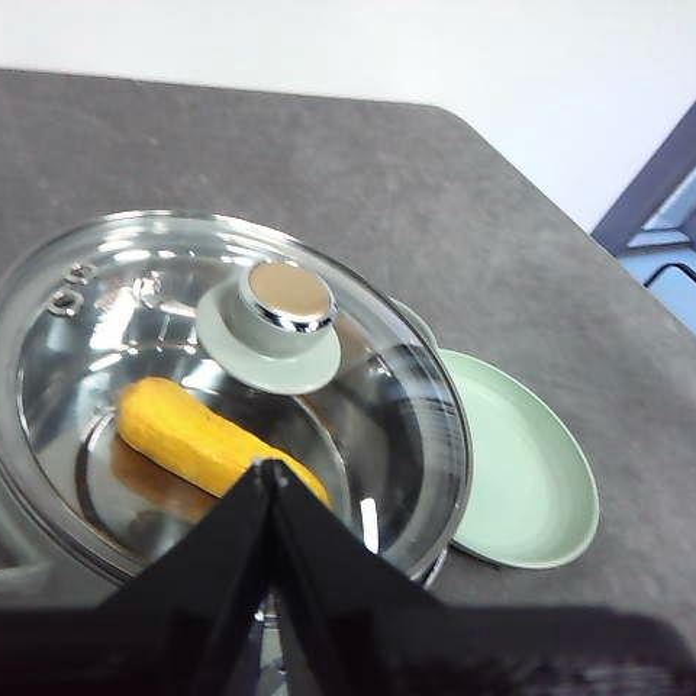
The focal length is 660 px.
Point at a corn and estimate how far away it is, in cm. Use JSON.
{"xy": [163, 421], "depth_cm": 35.9}
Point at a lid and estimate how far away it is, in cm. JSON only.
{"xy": [210, 303], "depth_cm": 30.1}
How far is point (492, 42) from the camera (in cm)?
102.8
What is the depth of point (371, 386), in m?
0.39
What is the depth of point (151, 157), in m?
0.69
